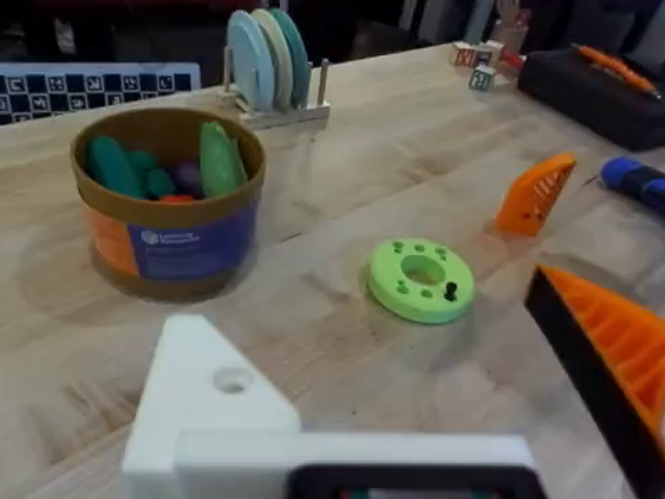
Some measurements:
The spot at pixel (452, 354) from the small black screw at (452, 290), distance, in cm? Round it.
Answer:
5
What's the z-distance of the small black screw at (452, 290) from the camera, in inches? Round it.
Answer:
16
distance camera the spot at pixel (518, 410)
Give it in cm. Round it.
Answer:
36
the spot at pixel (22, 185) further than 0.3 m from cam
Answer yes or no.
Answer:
yes
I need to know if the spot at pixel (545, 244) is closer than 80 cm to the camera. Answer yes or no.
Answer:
yes
